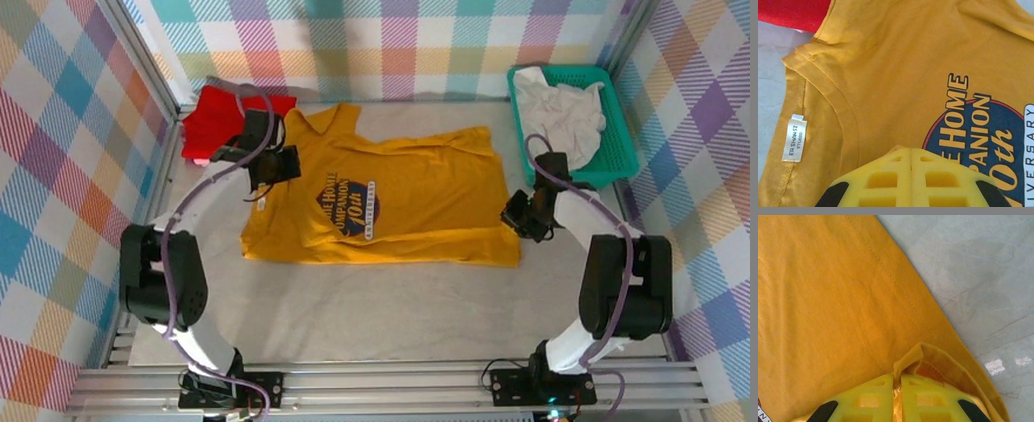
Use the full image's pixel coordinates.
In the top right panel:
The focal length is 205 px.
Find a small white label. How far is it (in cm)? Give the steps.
Location: (794, 137)
Edge pixels: (791, 161), (799, 114)
Apparent span = √((799 - 791)² + (161 - 114)²) = 48 px
True span ≈ 4.5 cm
Depth = focal length · true span / apparent span = 205 · 4.5 / 48 = 19.2 cm
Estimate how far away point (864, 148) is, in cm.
20.8
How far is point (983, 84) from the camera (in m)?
0.251
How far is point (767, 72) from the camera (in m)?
0.207
